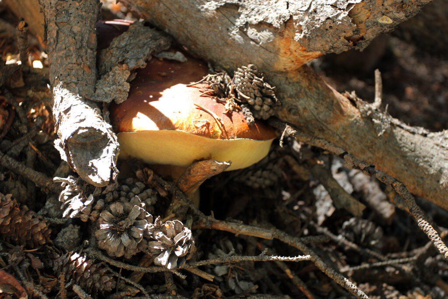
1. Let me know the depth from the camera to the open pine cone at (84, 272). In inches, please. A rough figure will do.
14
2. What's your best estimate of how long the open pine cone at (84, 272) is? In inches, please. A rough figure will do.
2
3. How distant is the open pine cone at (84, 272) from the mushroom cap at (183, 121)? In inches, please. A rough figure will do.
5
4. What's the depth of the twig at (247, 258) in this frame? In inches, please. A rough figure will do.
15
